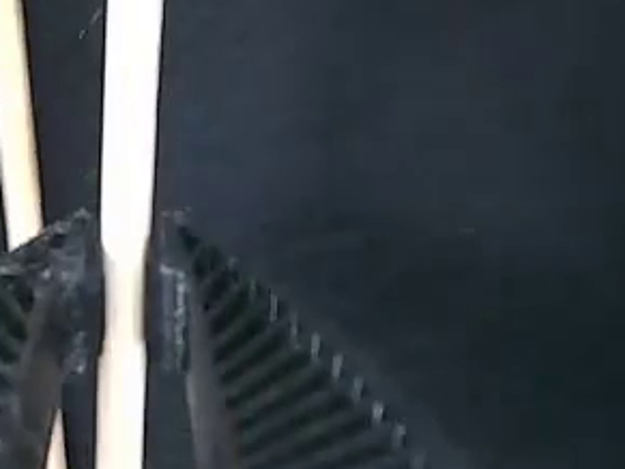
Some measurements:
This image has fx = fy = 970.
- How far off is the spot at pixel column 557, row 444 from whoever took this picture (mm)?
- Around 200 mm
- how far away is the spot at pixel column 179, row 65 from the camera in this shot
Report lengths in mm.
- Around 169 mm
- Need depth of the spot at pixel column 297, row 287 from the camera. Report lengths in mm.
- Around 184 mm
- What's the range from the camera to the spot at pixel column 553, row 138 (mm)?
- Around 184 mm
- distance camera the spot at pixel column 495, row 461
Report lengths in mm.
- Around 199 mm
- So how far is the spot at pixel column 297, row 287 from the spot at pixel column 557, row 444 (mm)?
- Around 59 mm
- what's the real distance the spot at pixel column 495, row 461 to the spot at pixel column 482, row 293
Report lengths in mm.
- Around 34 mm
